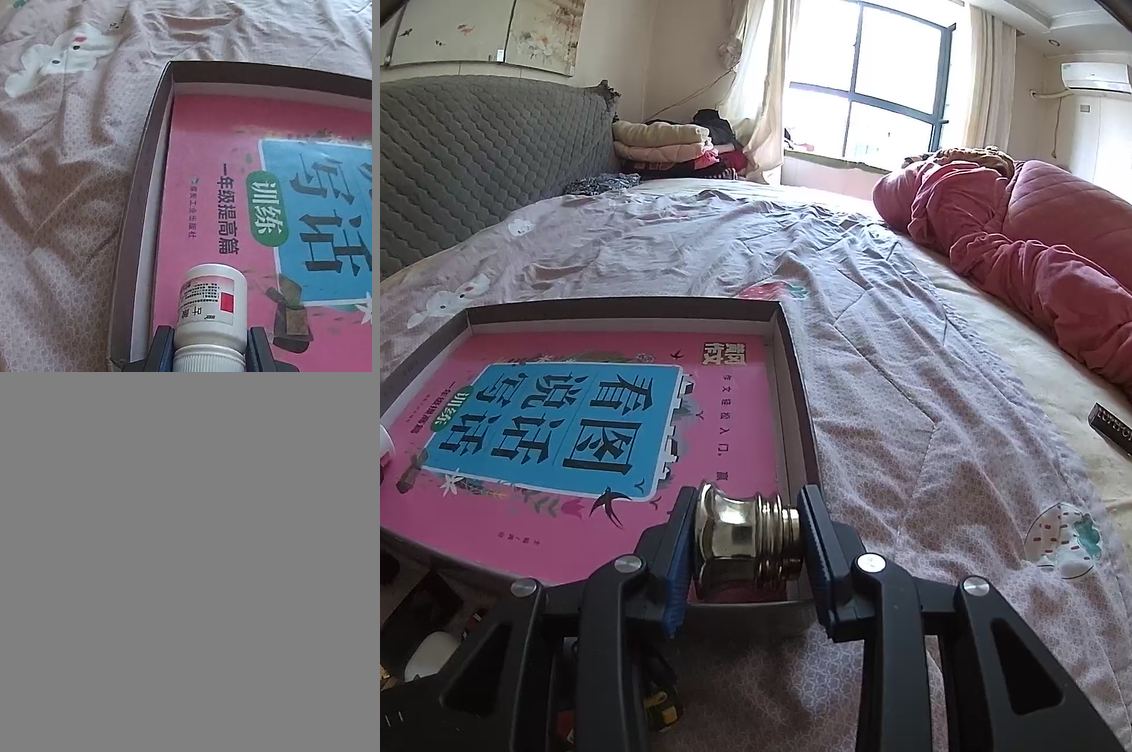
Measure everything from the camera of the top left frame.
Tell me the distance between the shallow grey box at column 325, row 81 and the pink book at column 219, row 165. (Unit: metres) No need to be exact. 0.12 metres
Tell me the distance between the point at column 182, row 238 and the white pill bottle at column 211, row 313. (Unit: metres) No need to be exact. 0.06 metres
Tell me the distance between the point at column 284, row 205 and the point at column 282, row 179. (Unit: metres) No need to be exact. 0.02 metres
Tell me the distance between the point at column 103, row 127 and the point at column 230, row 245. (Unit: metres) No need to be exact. 0.12 metres
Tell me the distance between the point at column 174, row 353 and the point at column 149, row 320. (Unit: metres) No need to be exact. 0.03 metres
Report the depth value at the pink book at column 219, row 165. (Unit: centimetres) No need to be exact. It's about 19 centimetres away.
